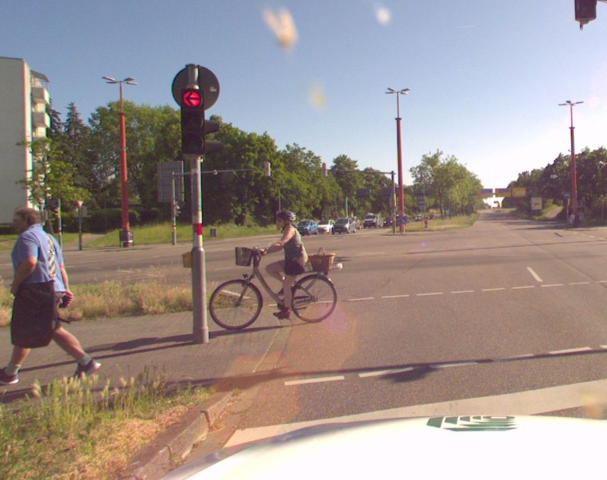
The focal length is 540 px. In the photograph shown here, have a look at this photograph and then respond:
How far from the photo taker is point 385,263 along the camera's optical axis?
58.3 ft

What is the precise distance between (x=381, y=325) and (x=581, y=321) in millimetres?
2845

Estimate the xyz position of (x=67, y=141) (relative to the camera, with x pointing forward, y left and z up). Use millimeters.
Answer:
(90727, 31802, 14190)

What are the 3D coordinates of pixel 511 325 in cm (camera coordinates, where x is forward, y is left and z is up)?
(711, -289, -121)

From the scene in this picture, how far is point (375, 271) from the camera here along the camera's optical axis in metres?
15.1

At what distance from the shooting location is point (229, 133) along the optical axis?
69.9 m

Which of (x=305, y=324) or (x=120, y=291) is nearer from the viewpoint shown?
(x=305, y=324)

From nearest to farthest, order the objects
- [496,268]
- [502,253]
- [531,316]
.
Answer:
1. [531,316]
2. [496,268]
3. [502,253]

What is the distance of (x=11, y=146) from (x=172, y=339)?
66.4 meters

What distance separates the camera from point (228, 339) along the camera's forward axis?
769 cm

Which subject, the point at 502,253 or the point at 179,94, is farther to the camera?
the point at 502,253

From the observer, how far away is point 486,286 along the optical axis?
11.0 meters

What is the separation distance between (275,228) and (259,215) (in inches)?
157

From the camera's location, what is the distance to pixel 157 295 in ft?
35.6

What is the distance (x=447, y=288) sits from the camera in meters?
11.2

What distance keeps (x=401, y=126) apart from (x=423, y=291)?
3884 centimetres

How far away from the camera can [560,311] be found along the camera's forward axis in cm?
768

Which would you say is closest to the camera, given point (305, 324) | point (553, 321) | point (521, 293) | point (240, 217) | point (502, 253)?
point (553, 321)

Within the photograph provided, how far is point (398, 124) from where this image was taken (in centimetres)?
4743

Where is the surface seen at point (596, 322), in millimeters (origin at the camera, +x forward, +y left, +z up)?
(6723, -4021, -1169)

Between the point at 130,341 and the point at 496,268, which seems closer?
the point at 130,341

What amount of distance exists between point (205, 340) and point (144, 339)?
0.89 metres

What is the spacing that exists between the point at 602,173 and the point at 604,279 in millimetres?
63096
